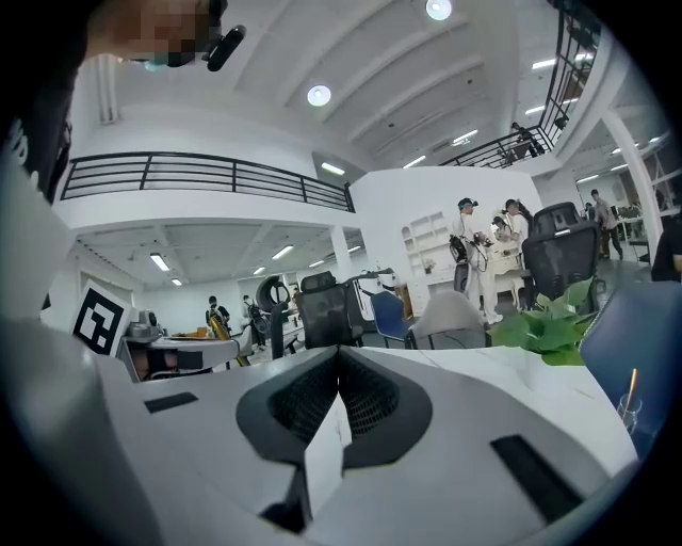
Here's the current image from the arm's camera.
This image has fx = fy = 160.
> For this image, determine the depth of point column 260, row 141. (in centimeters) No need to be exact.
280 cm.
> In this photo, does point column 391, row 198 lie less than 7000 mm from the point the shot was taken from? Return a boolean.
True
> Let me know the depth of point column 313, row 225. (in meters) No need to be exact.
3.26 m.
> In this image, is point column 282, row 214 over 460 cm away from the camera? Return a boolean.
False
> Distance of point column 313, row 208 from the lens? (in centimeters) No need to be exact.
320 cm.
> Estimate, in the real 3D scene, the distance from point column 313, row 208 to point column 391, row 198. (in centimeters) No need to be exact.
177 cm.
